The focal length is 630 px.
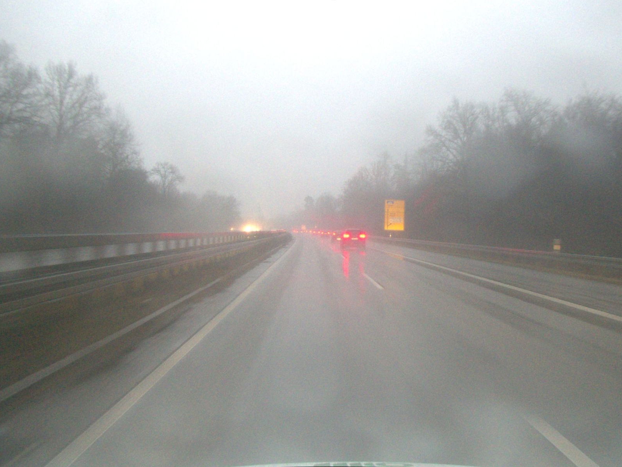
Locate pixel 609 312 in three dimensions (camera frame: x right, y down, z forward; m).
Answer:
(5.92, 1.49, 12.28)

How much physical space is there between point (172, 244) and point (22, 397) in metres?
11.3

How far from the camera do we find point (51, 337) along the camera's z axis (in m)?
8.07

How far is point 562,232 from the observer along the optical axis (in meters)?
25.7

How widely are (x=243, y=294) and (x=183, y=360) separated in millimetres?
7120

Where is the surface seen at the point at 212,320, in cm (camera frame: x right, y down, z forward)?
(-164, 139, 1057)

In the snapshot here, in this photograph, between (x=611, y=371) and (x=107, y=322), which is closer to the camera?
(x=611, y=371)

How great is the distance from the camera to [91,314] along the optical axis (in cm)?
1022

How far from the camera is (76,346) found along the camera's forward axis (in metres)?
7.57

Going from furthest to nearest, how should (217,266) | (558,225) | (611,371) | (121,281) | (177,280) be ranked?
(558,225) → (217,266) → (177,280) → (121,281) → (611,371)

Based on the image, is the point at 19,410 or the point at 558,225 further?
the point at 558,225

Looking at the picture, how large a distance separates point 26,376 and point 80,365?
900 mm

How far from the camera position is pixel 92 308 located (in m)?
10.9

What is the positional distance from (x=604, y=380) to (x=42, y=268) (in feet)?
23.8

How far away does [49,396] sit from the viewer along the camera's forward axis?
6.03m

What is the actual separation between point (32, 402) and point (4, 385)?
0.89 feet

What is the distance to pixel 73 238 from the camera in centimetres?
968

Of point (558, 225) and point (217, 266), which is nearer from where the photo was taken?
point (217, 266)

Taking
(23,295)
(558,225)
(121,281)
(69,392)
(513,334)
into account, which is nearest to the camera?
(69,392)

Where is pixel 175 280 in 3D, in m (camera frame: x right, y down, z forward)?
(-3.55, 1.16, 16.57)

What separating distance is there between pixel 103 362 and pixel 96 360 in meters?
0.15

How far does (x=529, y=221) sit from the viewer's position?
136 ft

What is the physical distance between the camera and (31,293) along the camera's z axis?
25.5ft
